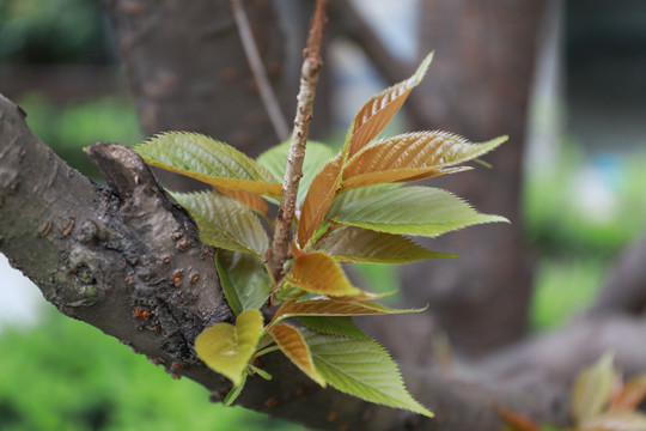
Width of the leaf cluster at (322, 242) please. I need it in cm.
13.9 cm

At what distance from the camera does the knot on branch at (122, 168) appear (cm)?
34.8 cm

